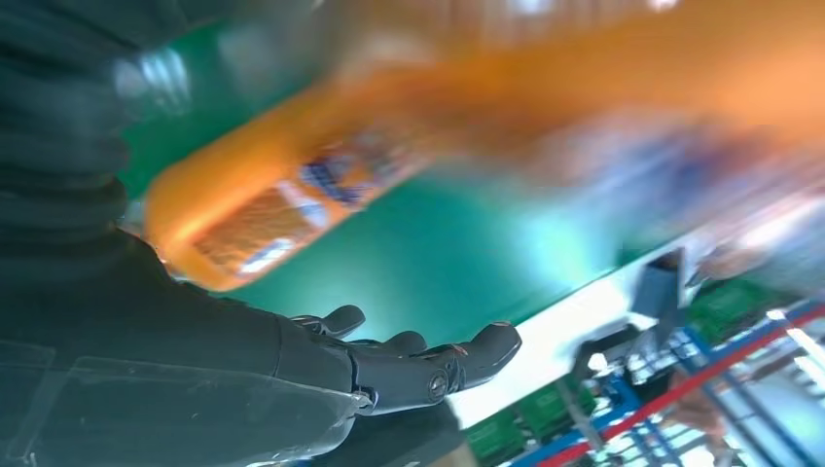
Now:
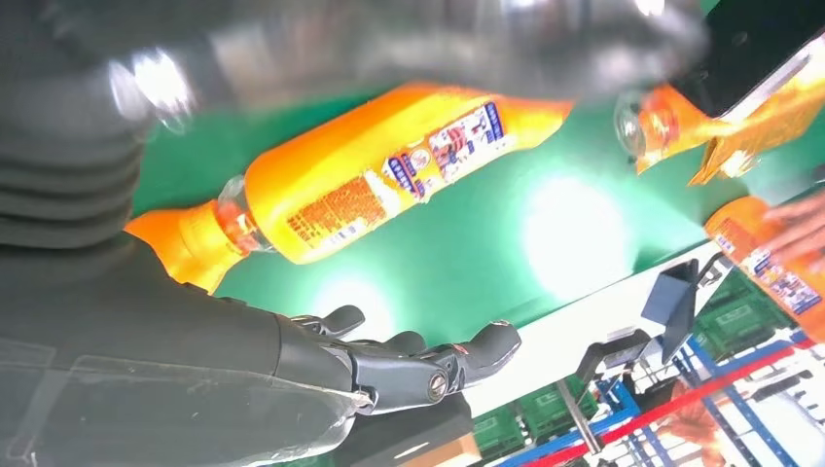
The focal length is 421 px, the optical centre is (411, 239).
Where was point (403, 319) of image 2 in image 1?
[372, 337]
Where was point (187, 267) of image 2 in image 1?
hidden
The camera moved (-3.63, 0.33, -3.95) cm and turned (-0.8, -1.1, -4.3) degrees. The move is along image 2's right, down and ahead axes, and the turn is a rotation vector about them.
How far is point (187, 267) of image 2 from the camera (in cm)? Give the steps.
In image 1: hidden, so can't triangulate
Depth by eye ≈ 29.8 cm
